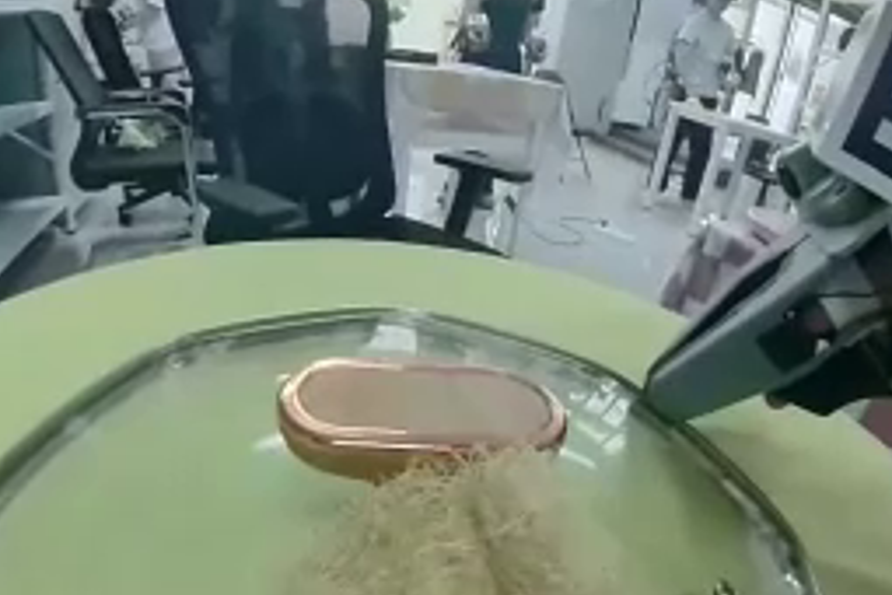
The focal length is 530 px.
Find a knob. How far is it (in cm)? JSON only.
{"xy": [418, 414], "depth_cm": 13.0}
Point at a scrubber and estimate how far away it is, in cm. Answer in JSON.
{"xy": [442, 540], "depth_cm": 12.0}
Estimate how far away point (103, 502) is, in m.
0.173
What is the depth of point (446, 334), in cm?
29.1
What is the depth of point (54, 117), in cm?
193.2
